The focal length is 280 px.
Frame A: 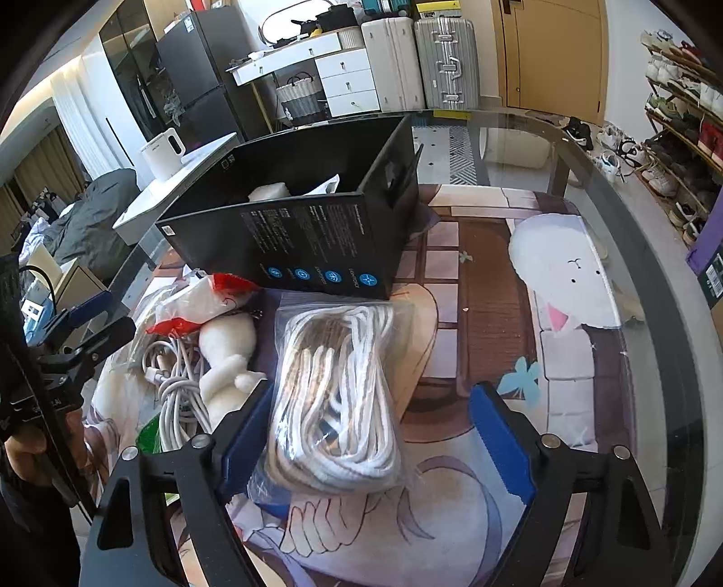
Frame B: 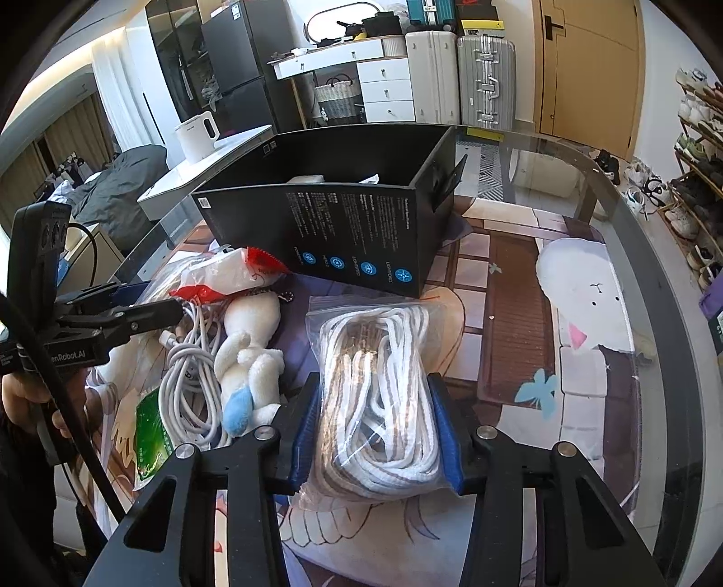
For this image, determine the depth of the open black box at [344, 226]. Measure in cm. It's roughly 14.3 cm from the lens.
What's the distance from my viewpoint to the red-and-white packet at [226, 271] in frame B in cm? Looks like 14.0 cm.
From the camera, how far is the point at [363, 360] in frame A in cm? About 11.4 cm from the camera.
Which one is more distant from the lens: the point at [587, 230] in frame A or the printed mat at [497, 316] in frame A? The more distant is the point at [587, 230] in frame A.
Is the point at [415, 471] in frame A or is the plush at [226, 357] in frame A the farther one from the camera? The plush at [226, 357] in frame A is deeper.
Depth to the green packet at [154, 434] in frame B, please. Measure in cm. It's roughly 11.7 cm from the lens.
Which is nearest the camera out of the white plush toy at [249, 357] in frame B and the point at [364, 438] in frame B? The point at [364, 438] in frame B is in front.
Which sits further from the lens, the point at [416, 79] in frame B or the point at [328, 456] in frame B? The point at [416, 79] in frame B is more distant.
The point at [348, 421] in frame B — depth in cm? Looks like 9.7 cm.
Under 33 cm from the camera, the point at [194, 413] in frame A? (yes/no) Yes.
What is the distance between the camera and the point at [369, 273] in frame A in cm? Depth: 15.0 cm.
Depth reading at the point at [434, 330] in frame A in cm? I'd estimate 15.0 cm.
